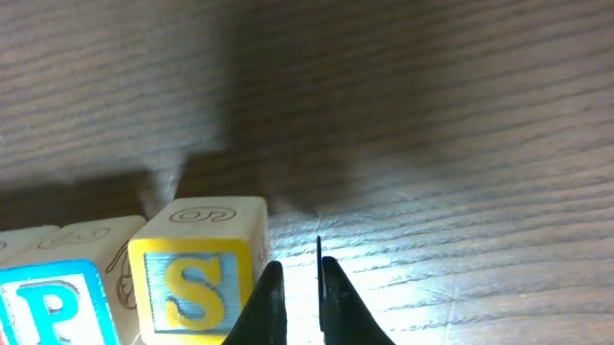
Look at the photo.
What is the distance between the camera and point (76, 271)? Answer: 3.5in
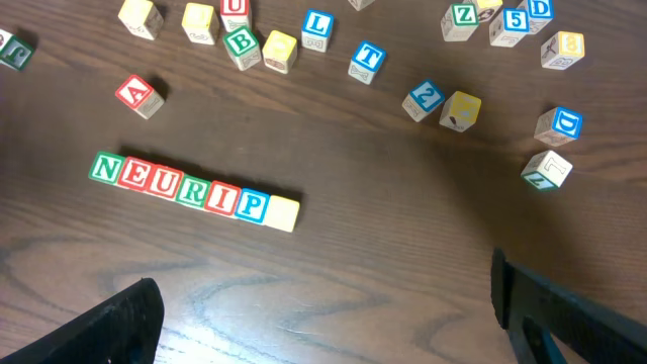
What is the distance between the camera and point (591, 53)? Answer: 16.2in
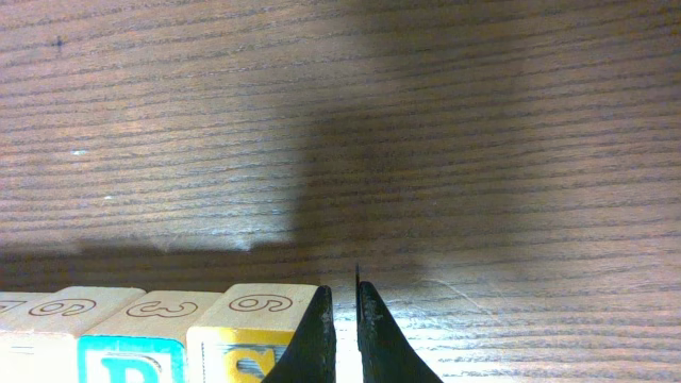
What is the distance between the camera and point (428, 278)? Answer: 4.3in
